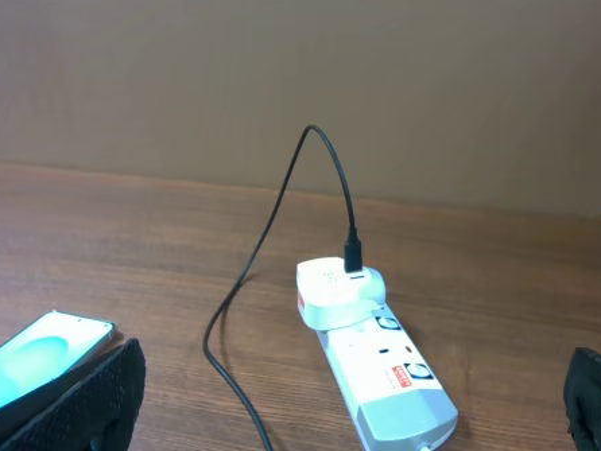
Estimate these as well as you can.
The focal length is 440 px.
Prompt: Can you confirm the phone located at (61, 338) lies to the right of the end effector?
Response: No.

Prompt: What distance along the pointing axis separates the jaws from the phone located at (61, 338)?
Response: Around 19.5 centimeters.

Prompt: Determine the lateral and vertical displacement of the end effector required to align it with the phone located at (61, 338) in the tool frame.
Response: Left: 23.4 centimeters, down: 16.6 centimeters.

